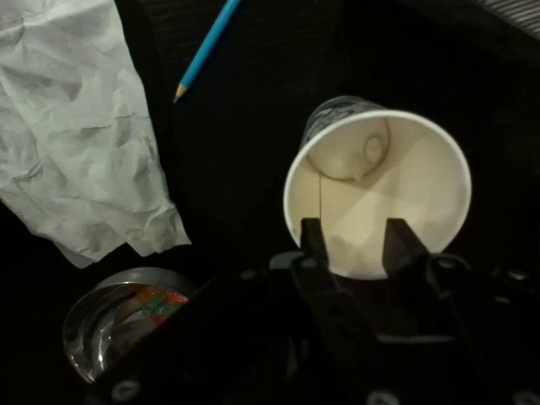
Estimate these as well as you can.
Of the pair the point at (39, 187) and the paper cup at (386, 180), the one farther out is the point at (39, 187).
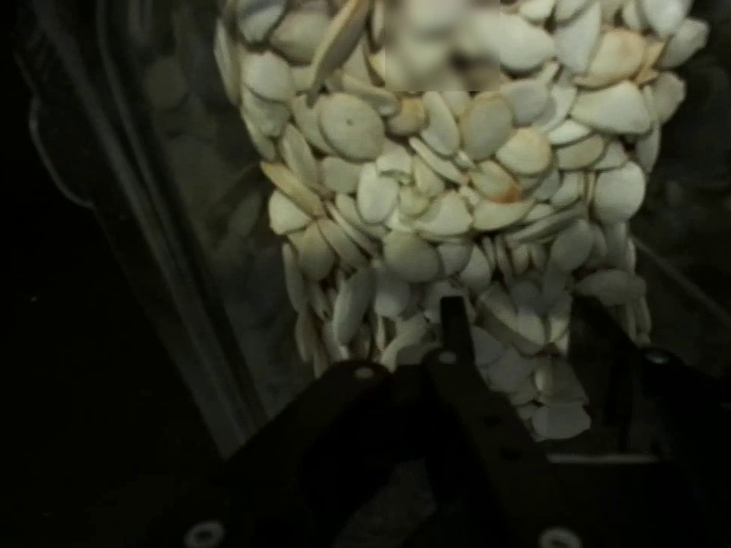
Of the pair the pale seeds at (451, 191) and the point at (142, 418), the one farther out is the point at (142, 418).
